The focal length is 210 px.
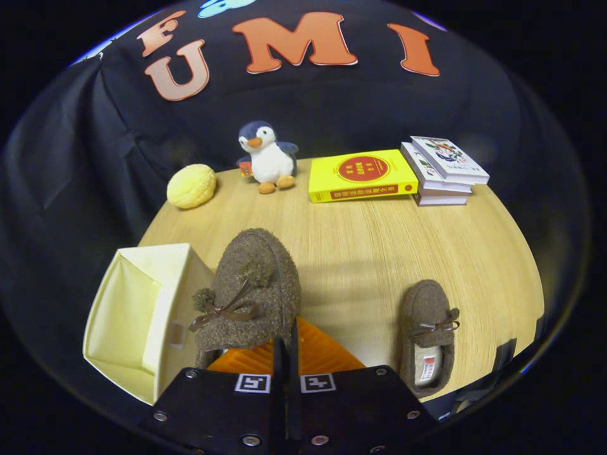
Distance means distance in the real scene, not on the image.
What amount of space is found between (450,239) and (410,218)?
0.114 m

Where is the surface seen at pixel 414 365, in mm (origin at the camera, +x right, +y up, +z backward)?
(153, -203, -182)

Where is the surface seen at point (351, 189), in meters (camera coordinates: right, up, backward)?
(0.114, 0.103, -0.471)

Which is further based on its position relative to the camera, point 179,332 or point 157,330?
point 157,330

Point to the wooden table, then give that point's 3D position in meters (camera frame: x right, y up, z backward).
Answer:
(355, 253), at (0.102, -0.057, -0.398)

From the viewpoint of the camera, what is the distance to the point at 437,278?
0.327m

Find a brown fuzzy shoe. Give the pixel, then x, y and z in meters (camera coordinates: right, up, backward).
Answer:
[253, 287], at (-0.032, -0.045, -0.126)

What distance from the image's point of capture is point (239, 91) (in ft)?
1.855

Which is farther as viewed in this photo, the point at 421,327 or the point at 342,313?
the point at 342,313

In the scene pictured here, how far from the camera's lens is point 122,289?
0.257 meters

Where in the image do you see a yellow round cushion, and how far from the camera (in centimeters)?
[191,186], 53.7 centimeters

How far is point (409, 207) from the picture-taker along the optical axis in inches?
18.14

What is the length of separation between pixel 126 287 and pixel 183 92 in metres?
0.828

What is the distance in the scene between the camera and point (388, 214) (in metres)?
0.454

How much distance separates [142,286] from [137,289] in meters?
0.017

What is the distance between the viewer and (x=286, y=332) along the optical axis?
107 millimetres

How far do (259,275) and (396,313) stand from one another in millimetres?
285

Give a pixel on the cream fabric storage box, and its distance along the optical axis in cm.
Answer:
(127,316), 24.9 cm

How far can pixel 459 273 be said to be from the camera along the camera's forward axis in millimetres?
320

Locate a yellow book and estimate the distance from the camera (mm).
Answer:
[362,176], 483 mm

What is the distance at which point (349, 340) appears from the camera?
0.924 feet

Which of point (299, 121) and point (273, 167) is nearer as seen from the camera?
point (273, 167)

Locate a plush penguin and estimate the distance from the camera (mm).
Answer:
(267, 158), 534 mm
